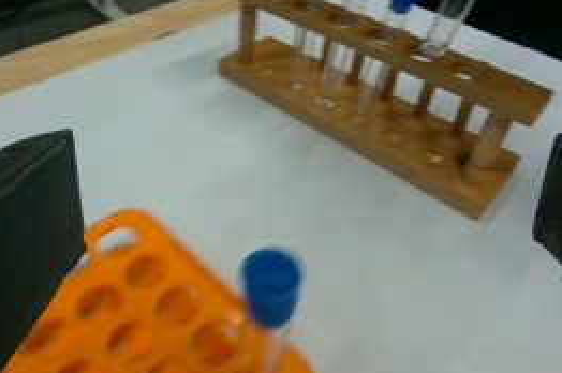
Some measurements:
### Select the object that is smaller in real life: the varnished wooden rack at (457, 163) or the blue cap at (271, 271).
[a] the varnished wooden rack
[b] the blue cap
[b] the blue cap

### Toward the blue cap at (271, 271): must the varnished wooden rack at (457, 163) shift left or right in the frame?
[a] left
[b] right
[a] left

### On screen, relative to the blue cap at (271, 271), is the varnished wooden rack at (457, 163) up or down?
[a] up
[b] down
[a] up

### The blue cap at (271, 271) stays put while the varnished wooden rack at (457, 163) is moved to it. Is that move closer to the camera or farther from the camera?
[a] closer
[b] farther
[a] closer

